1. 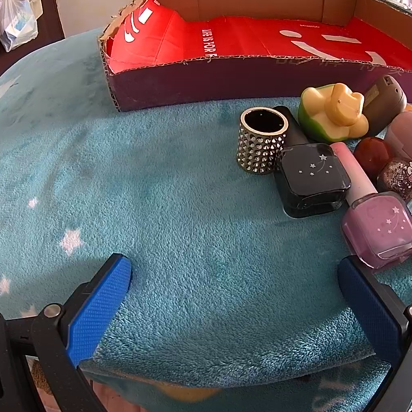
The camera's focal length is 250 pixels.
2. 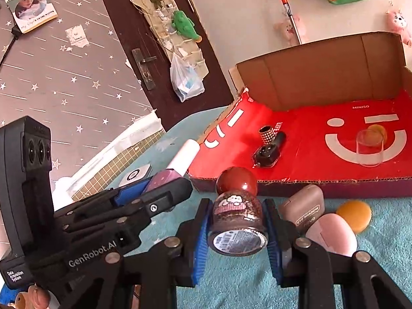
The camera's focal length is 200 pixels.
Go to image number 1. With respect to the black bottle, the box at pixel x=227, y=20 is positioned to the left in the frame.
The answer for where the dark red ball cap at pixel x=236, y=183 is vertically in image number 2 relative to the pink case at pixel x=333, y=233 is up.
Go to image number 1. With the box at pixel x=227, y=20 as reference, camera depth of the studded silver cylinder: closer.
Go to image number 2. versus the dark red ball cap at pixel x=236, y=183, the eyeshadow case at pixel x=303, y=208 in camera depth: farther
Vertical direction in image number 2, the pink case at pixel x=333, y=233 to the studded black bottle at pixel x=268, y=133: up.
